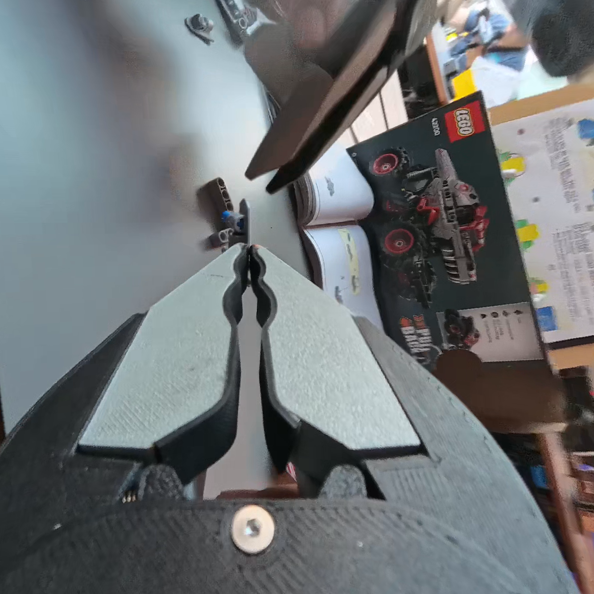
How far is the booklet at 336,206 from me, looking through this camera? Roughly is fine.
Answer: Its depth is about 32 cm.
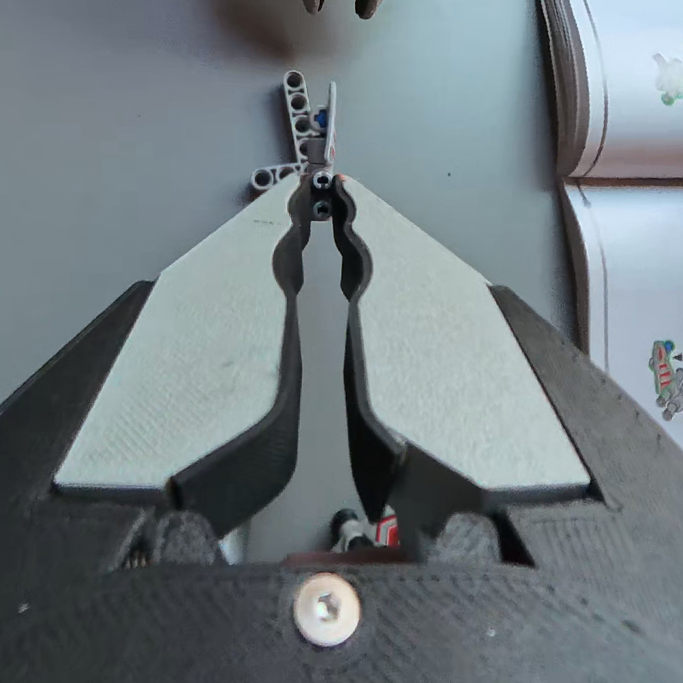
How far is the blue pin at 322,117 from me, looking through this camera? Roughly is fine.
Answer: Its depth is about 15 cm.
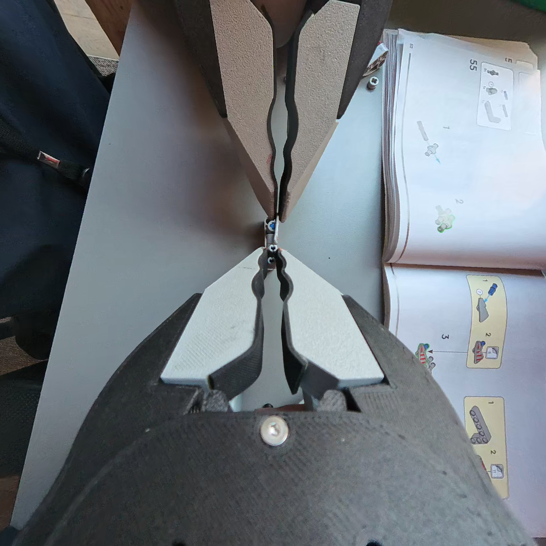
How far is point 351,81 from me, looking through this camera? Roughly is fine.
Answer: Its depth is about 11 cm.
